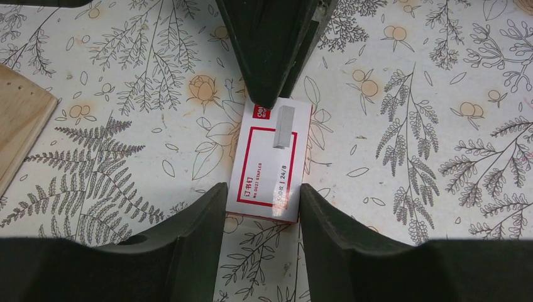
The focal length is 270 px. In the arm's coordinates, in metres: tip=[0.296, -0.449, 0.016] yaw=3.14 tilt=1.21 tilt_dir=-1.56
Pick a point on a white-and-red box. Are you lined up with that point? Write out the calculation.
White-and-red box: pixel (267, 174)
Where the gripper would land, going straight down: (263, 187)
Offset right in the picture ≈ 0.002 m
Offset up in the picture ≈ 0.006 m
Picture right, in the arm's axes = (cos(yaw), sin(yaw)) = (cos(3.14), sin(3.14)) = (-1.000, 0.002)
Picture up, in the arm's axes = (-sin(yaw), cos(yaw)) = (-0.002, -1.000)
Move = offset right × picture right + offset up × picture up = 0.002 × (-1.000, 0.002) + 0.006 × (-0.002, -1.000) = (-0.002, -0.006) m
New position = tip + move = (0.296, -0.449) + (-0.002, -0.006) = (0.294, -0.455) m
Distance to move = √((-0.002)² + (-0.006)²) = 0.006 m
Lined up (within 0.02 m)? 0.006 < 0.02, so yes
